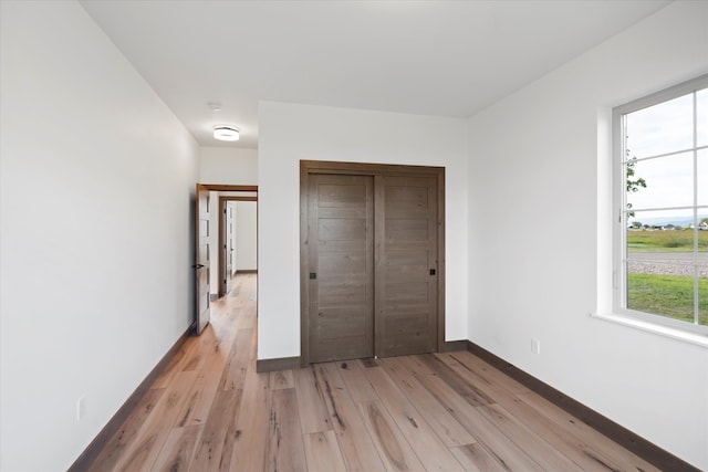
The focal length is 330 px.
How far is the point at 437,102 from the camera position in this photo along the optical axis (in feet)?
11.0

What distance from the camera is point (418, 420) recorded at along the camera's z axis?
2.42 metres

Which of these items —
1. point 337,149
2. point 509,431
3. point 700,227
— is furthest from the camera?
point 337,149

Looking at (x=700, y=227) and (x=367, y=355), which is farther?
(x=367, y=355)

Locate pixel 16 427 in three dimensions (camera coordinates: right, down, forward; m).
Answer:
(-1.44, 0.82, 1.41)

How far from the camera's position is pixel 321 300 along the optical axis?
3.49 meters

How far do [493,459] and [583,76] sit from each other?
8.81 feet

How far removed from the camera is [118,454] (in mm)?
2039

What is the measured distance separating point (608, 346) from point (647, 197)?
1.02 meters

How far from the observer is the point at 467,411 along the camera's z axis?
99.7 inches

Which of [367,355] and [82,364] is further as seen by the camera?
[367,355]

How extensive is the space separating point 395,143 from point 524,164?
4.35ft

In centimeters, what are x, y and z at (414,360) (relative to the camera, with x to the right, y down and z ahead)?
(65, 135, 356)

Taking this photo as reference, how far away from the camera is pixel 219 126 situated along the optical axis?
4.08 metres

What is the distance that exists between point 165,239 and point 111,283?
4.03ft

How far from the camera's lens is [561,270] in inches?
103

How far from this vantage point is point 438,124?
377cm

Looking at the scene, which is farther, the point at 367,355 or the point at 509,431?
the point at 367,355

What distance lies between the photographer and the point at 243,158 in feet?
16.9

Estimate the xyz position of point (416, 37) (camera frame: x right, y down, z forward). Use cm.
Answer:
(42, -133, 221)

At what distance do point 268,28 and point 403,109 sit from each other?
1802mm

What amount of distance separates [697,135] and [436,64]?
168cm

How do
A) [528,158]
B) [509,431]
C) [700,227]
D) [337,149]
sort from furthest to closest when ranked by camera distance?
1. [337,149]
2. [528,158]
3. [509,431]
4. [700,227]
